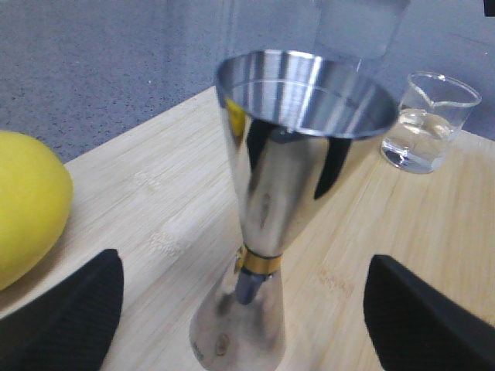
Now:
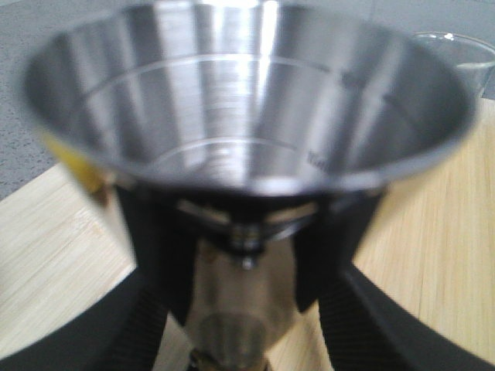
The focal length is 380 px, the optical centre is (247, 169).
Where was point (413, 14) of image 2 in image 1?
[424, 50]
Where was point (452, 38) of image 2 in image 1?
[443, 79]
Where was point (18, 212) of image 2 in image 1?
[89, 169]
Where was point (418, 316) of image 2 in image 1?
hidden
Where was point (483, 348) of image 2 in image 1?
hidden
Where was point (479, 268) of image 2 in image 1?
[435, 258]
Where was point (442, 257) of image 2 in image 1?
[408, 246]
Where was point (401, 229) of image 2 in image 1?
[381, 222]
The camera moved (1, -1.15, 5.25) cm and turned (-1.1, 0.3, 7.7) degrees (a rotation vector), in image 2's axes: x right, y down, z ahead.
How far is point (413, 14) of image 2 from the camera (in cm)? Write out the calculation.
Match in image 1: (424, 50)
Lens distortion: small
Corrected for the turn = (424, 50) rotated by (1.1, -0.3, -7.7) degrees = (405, 20)
Disparity in x = 405 - 413 = -8 px, too small to triangulate
Depth ≈ 55.8 cm
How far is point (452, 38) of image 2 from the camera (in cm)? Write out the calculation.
Match in image 1: (443, 79)
Lens distortion: small
Corrected for the turn = (443, 79) rotated by (1.1, -0.3, -7.7) degrees = (427, 46)
Disparity in x = 427 - 452 = -25 px
Pixels from centre = 427 - 247 = 180 px
Depth = (focal length * move right - pixels from centre * move ahead) / disparity = (380 * 1 - 180 * 5.25) / (-25) = (380 - 945) / (-25) = -565 / (-25) = 22.6 cm
